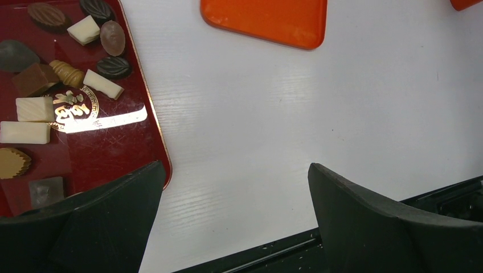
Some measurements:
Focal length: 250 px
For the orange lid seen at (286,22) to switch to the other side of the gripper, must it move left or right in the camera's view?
Left.

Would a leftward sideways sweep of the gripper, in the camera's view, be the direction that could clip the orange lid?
No.

